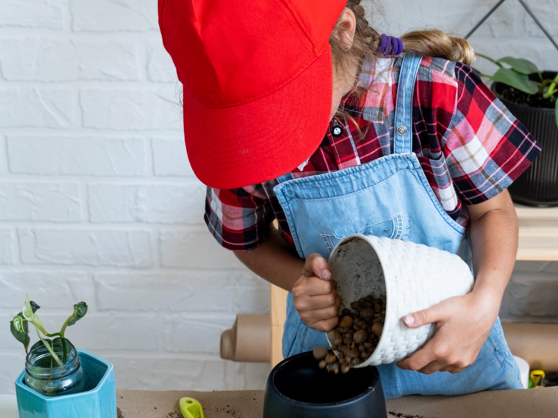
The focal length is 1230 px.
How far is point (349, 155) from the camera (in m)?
1.702
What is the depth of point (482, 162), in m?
1.728
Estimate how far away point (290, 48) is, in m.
1.382
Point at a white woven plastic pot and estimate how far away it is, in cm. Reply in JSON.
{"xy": [397, 285], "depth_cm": 142.7}
